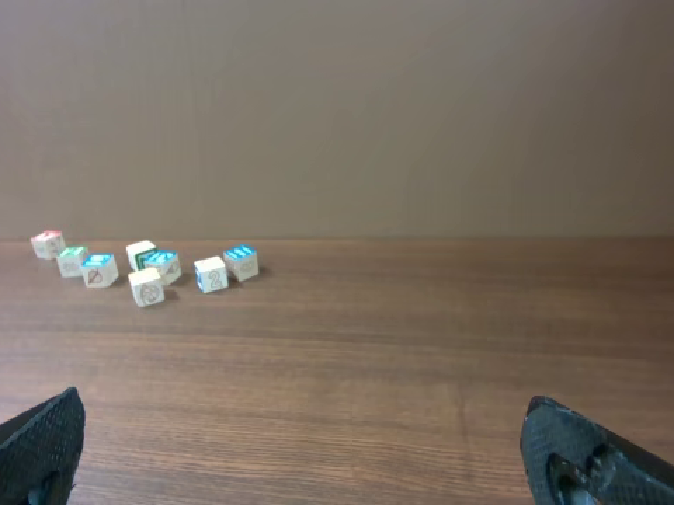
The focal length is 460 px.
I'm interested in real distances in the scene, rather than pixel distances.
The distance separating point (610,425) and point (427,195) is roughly 0.348 meters.
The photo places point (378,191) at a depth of 0.610 meters.
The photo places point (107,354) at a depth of 0.414 meters.
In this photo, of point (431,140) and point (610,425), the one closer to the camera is point (610,425).
